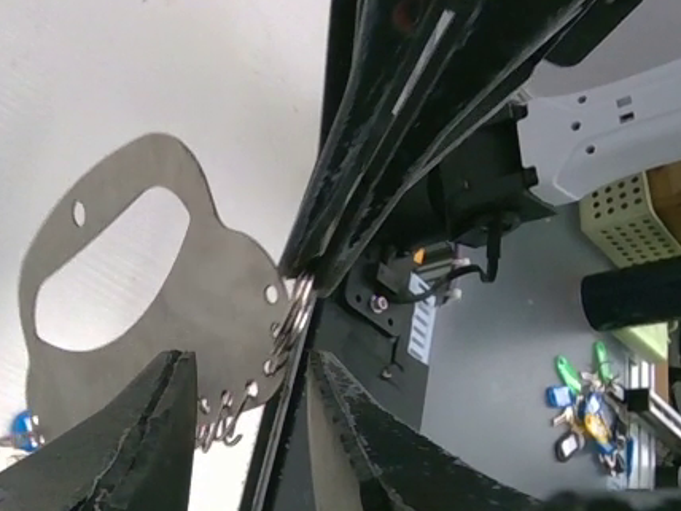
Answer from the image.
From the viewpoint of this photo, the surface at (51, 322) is 36.1 cm away.
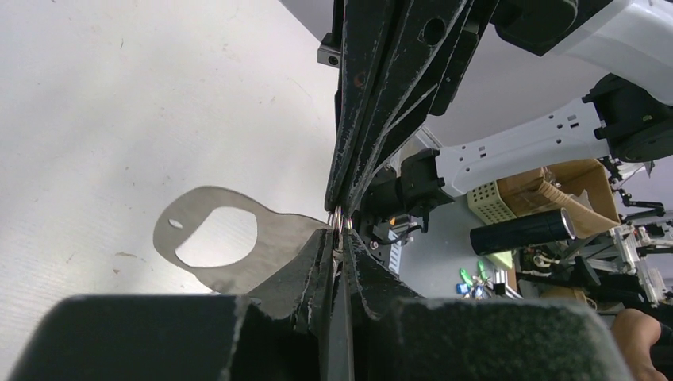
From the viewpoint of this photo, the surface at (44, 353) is 3.0 cm away.
